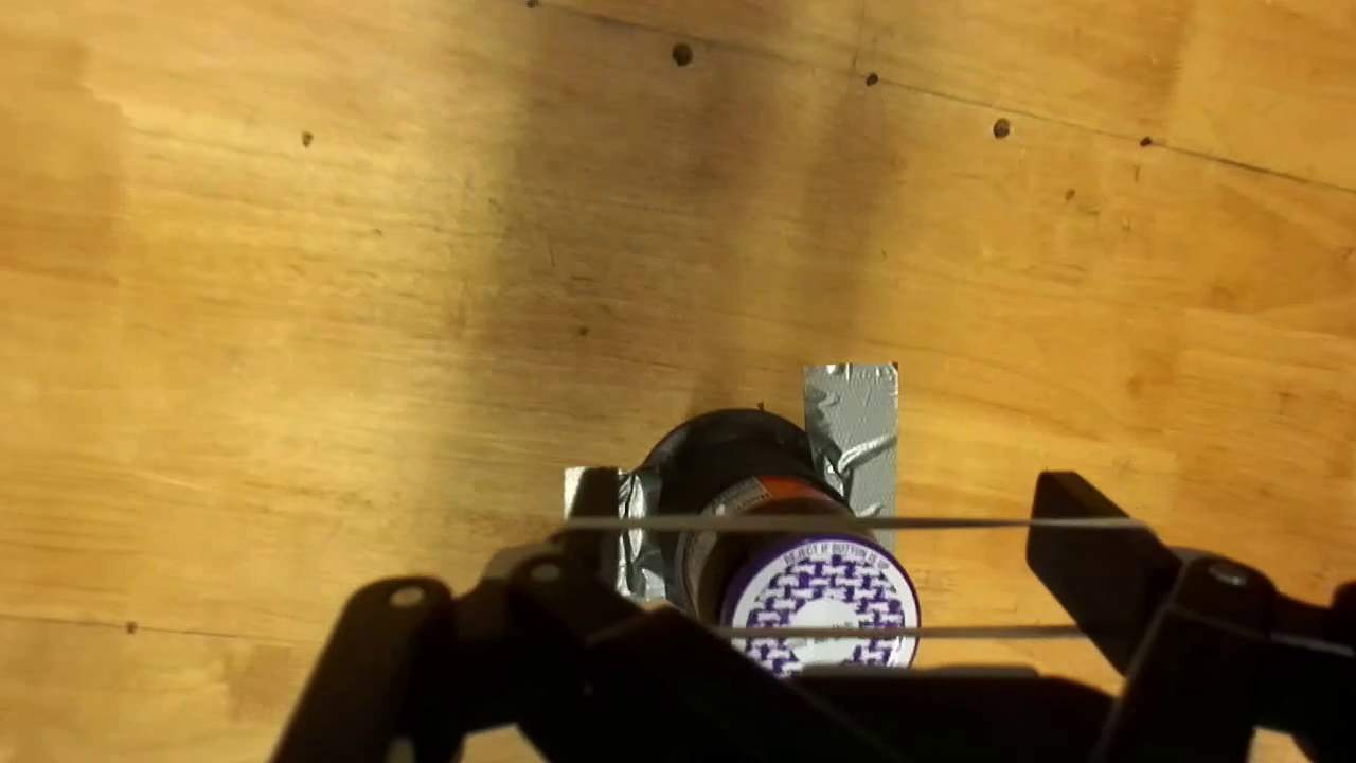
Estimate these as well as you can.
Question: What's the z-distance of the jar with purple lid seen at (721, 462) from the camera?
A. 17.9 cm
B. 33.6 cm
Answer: B

